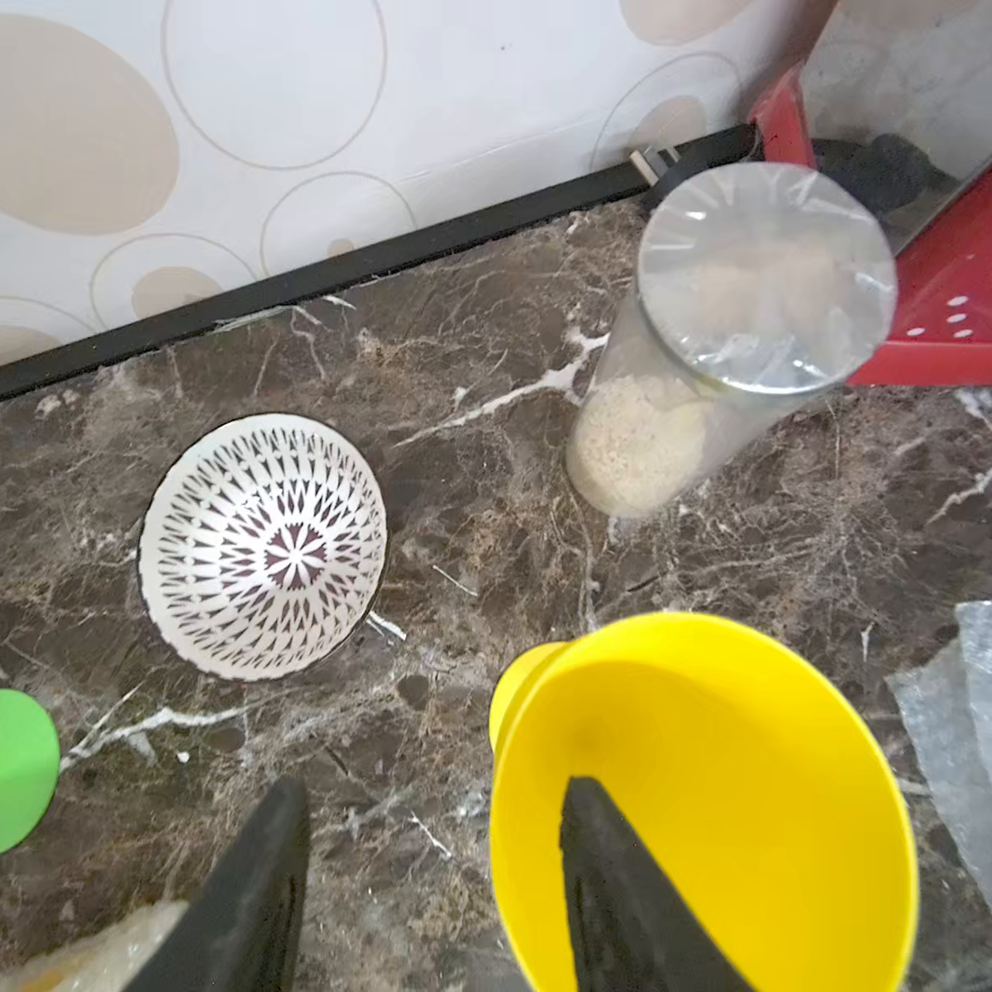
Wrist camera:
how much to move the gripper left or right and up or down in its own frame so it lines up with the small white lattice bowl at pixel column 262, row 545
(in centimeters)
left by 8.9 cm and down by 6.4 cm
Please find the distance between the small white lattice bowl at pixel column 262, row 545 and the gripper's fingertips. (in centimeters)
around 21.5 cm
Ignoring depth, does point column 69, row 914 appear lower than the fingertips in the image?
yes
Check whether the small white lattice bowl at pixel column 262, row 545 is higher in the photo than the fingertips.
yes
